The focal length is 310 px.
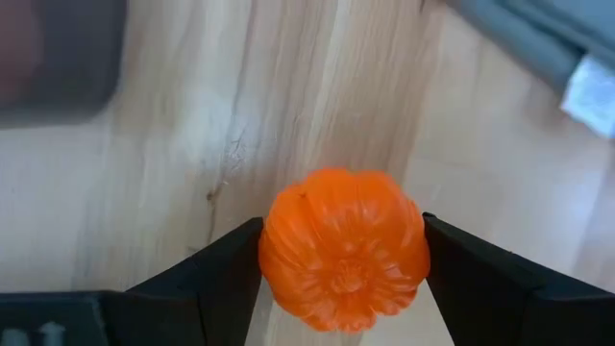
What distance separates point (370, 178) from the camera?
0.089m

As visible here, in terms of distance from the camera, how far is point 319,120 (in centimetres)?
13.0

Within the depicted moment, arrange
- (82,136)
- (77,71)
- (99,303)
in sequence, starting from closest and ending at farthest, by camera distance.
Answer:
(99,303) → (77,71) → (82,136)

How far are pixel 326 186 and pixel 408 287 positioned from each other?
3.6 centimetres

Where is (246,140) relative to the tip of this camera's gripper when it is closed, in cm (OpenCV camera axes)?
(-3.7, -3.4, 2.1)

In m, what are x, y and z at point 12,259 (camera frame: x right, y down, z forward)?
(-0.128, 0.036, 0.133)

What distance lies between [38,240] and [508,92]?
0.691 ft

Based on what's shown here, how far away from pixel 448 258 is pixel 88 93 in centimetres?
13.4

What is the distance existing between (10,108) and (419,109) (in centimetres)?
14.6

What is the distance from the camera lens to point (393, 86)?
0.424ft

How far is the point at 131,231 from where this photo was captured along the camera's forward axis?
0.133 m

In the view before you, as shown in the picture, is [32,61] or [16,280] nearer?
[32,61]

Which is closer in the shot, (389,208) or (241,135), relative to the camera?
(389,208)

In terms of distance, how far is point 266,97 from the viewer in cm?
12.8

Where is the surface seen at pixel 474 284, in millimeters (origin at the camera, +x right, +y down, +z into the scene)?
(39, 26, 73)

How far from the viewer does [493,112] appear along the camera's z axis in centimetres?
13.2

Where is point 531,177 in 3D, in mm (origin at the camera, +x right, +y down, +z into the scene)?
(97, 1, 135)

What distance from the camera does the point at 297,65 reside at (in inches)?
5.01

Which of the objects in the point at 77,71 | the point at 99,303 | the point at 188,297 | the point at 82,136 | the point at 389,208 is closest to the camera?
the point at 99,303

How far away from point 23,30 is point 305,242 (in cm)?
10.8

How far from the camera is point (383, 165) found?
0.133m

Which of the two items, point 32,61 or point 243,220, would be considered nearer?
point 32,61

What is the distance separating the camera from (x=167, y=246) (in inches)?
5.29

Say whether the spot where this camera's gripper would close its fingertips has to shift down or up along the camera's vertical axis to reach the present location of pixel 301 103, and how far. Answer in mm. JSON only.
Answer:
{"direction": "up", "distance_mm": 49}

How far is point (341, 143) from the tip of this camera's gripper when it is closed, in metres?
0.039

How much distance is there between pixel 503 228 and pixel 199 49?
0.151 meters

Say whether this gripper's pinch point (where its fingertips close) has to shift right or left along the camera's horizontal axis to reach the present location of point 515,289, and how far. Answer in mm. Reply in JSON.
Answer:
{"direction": "right", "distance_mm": 30}
